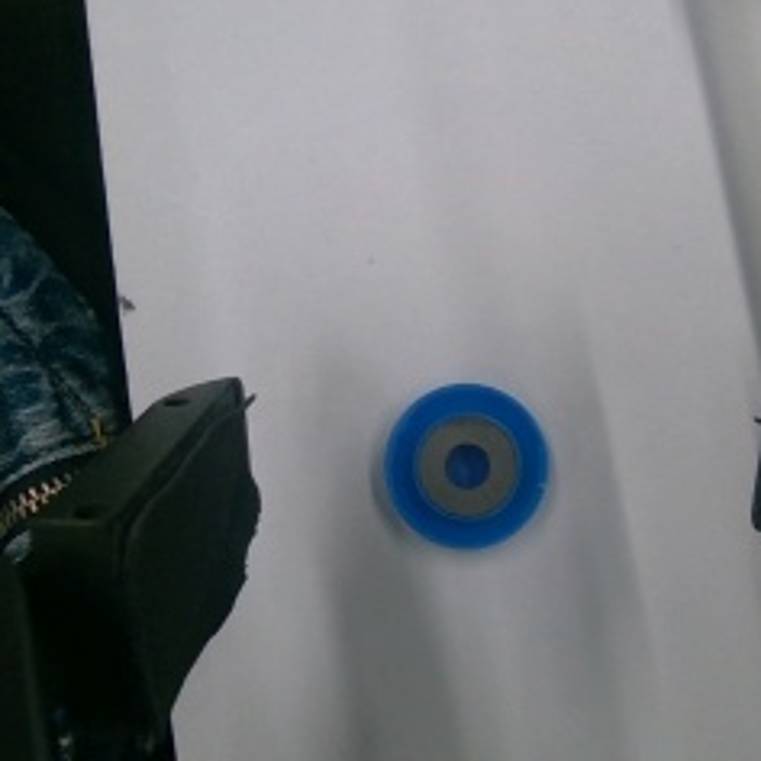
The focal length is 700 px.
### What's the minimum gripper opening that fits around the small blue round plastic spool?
28 millimetres

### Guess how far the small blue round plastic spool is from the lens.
124 millimetres

